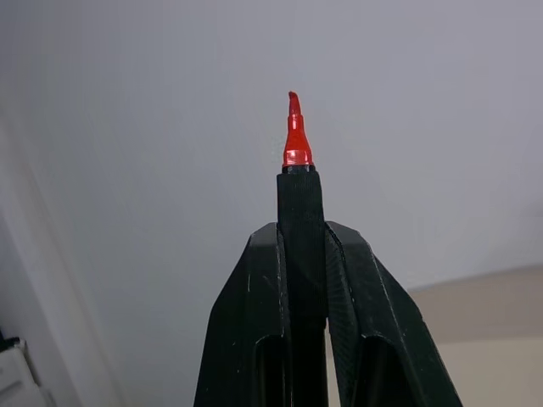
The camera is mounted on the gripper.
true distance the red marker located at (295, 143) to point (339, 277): 5.0 cm
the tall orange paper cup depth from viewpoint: Not in frame
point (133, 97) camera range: 76.8 cm
